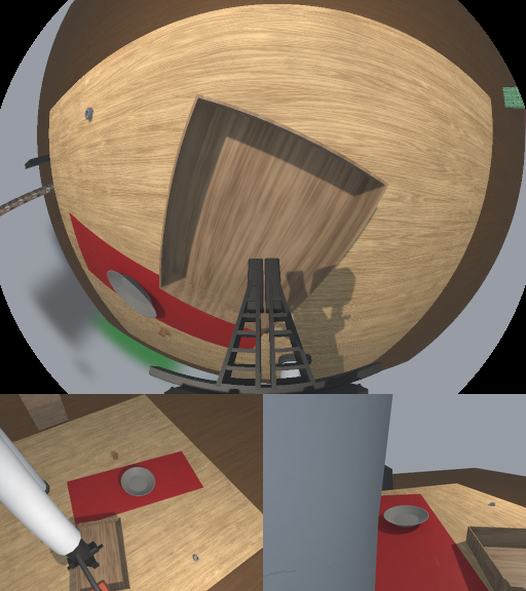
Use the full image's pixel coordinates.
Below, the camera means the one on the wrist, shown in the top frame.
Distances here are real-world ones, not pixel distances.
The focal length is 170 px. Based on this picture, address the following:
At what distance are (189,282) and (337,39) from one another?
388mm

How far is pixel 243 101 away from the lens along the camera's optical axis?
0.515 feet

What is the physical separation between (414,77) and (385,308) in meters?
0.389

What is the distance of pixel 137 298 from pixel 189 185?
1.243 feet

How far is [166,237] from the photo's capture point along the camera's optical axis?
176mm

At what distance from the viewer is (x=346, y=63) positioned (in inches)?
5.09

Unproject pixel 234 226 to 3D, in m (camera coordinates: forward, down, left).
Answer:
(0.199, 0.034, 0.033)

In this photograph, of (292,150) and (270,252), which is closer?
(292,150)

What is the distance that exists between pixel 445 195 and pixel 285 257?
0.260 metres

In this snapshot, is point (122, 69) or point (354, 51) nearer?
point (354, 51)

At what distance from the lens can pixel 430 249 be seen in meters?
0.181

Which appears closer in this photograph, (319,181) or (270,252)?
(319,181)

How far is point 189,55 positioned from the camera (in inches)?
5.60

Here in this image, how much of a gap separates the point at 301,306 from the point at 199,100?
12.05 inches

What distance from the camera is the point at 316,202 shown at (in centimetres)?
17.8

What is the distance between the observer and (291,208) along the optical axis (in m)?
0.184

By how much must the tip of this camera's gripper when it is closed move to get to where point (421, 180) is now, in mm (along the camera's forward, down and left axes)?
(48, -64, -204)

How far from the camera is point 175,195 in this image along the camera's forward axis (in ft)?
0.526

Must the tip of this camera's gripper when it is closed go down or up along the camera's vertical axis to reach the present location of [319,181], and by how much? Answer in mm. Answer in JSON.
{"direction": "up", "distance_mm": 58}

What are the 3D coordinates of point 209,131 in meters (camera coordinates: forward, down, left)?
(0.168, -0.069, 0.057)

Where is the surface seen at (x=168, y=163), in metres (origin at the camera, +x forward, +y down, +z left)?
(0.187, -0.041, 0.117)

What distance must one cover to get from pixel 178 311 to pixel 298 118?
42.0 cm

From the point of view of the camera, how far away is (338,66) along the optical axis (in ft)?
0.433

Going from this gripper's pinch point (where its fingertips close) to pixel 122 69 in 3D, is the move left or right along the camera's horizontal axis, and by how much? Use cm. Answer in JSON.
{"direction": "left", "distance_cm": 21.6}

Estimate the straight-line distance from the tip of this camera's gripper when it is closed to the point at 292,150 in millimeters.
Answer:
110
